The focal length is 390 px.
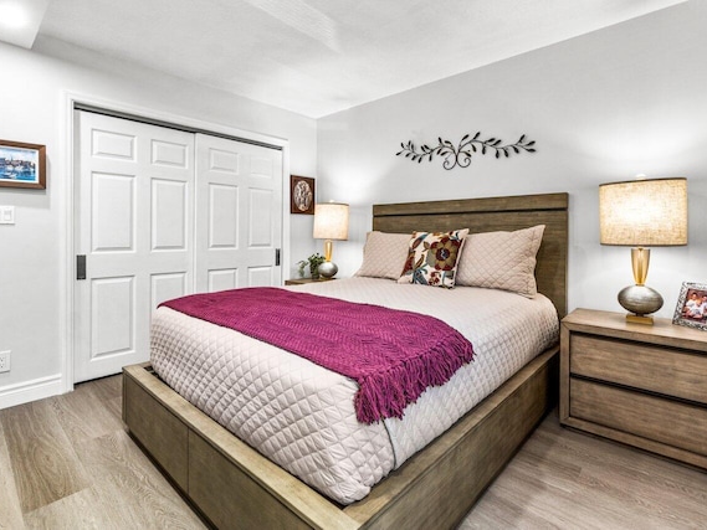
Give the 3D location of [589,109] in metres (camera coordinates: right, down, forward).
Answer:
(1.55, -1.02, 2.53)

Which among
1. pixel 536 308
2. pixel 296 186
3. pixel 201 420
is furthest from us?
pixel 296 186

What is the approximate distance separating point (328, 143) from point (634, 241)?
3.10 metres

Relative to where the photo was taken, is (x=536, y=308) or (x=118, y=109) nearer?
(x=536, y=308)

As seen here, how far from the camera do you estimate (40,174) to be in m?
2.59

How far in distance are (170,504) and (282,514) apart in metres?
0.79

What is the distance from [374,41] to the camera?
2.66m

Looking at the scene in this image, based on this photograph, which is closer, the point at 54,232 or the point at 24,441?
the point at 24,441

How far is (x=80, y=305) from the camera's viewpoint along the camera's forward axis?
9.39 ft

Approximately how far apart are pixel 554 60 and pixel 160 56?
9.33 feet

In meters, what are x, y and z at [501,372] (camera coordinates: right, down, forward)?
(0.68, 0.50, 1.78)

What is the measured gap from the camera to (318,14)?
2.35 meters

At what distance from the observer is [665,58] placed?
2.24m

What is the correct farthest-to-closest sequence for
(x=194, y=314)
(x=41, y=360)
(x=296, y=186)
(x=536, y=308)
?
1. (x=296, y=186)
2. (x=41, y=360)
3. (x=536, y=308)
4. (x=194, y=314)

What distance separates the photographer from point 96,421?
2.30 m

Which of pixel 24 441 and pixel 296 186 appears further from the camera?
pixel 296 186

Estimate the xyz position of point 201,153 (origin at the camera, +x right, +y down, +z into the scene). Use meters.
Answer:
(-1.33, -0.98, 3.45)

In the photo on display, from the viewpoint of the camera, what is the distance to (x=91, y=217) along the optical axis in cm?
288

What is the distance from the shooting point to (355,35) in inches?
102

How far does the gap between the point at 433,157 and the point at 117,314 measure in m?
2.87

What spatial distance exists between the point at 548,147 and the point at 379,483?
8.31 feet

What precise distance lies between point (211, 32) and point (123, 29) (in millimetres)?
561

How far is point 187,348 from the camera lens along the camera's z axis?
1.69m
